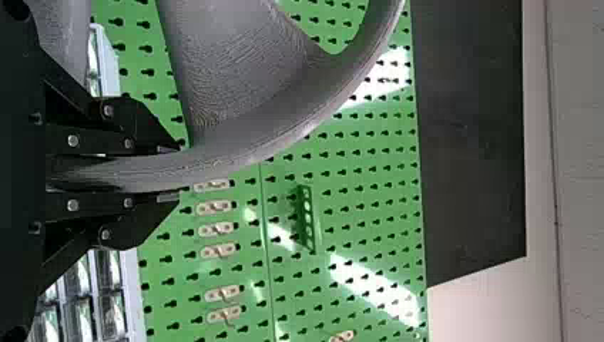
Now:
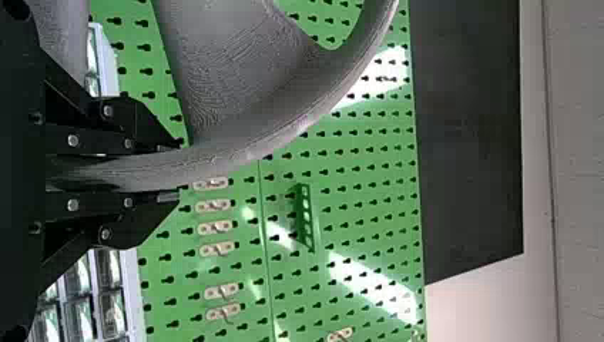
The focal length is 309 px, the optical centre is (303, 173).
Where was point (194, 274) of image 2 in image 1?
[195, 276]
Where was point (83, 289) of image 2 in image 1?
[83, 291]
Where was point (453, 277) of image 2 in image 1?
[455, 279]
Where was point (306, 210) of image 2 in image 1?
[308, 211]
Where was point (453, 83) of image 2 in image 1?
[455, 84]
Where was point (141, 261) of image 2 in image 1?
[142, 262]
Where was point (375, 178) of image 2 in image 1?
[377, 180]
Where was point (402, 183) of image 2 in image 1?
[404, 184]
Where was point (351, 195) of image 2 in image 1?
[352, 197]
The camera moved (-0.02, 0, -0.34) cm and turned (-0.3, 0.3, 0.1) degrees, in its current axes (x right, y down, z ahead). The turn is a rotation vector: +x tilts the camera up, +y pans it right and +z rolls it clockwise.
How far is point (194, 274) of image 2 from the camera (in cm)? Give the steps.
Same point in image 1: (195, 276)
Lens distortion: small
With the camera's turn undone = (195, 276) rotated by (0.3, -0.3, -0.1) degrees = (194, 275)
Parallax in y = 275 - 274 = 1 px, too small to triangulate
Depth ~ 69.1 cm
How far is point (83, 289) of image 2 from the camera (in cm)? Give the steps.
Same point in image 1: (83, 291)
Lens distortion: small
With the camera's turn undone = (83, 291) rotated by (0.3, -0.3, -0.1) degrees = (81, 290)
Parallax in x = 81 - 83 = -2 px, too small to triangulate
Depth ~ 46.7 cm
